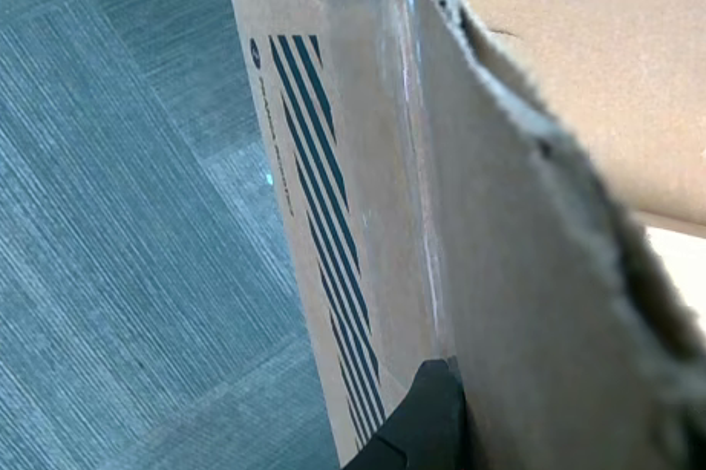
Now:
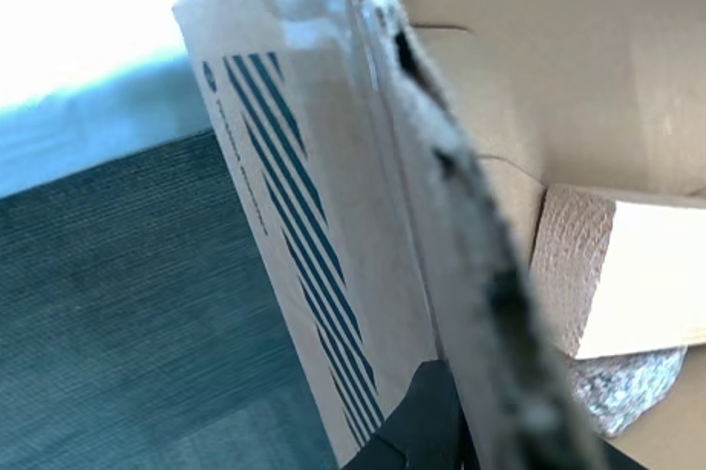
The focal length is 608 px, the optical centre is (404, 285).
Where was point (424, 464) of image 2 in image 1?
on the gripper
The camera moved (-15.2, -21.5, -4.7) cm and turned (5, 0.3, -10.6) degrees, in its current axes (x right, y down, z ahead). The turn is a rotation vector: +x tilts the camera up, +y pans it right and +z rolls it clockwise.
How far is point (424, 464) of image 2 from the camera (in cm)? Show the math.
Match in image 1: it moves with the camera, so can't triangulate
Depth: about 6.6 cm
